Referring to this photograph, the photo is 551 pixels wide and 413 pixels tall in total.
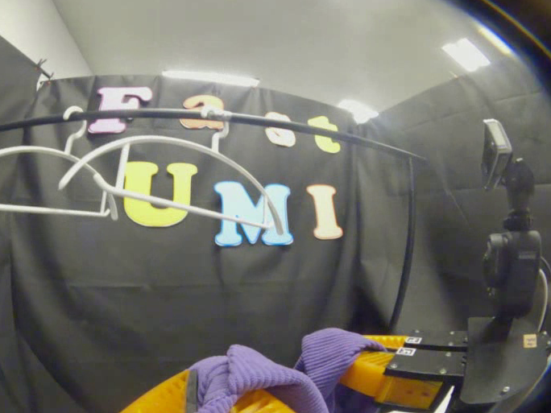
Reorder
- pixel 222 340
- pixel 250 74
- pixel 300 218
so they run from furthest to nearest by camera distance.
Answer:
pixel 250 74 > pixel 300 218 > pixel 222 340

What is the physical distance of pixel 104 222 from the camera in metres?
0.767

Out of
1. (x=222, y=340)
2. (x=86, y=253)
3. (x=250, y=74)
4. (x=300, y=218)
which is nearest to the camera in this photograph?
(x=86, y=253)

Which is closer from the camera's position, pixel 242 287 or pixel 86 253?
pixel 86 253

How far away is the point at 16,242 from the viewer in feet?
1.882

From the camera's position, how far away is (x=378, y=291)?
3.506 ft

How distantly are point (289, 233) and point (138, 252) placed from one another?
1.968ft

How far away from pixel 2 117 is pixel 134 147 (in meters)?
0.597

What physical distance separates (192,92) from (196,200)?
59.6 centimetres

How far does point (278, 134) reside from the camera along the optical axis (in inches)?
46.94

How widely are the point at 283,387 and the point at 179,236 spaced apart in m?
0.860

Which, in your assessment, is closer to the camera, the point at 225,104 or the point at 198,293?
the point at 198,293

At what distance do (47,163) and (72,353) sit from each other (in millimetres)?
886

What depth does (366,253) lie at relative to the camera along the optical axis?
1.110 metres

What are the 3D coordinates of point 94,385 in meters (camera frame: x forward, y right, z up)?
(0.614, -0.685, -0.846)

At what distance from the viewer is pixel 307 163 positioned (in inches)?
47.15

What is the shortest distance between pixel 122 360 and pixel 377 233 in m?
1.269

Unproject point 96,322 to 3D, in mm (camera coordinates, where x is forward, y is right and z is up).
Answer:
(674, -628, -479)

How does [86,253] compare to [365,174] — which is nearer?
[86,253]

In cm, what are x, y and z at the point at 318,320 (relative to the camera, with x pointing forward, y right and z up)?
(99.4, 21.3, -53.2)

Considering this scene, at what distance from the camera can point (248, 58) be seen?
2078 mm

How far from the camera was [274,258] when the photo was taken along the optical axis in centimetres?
100.4

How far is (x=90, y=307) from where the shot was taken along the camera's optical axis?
678 millimetres
